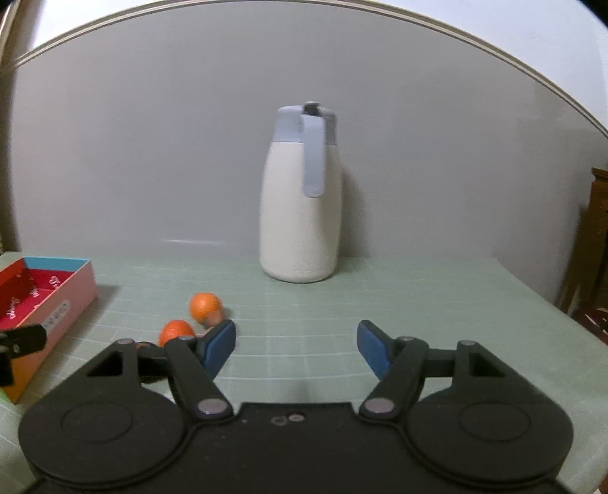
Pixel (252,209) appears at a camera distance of 52 cm.
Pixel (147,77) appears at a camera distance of 40 cm.
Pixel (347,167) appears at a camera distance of 50 cm.
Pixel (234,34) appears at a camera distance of 39 cm.
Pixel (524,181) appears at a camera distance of 53 cm.
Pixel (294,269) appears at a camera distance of 42 cm.
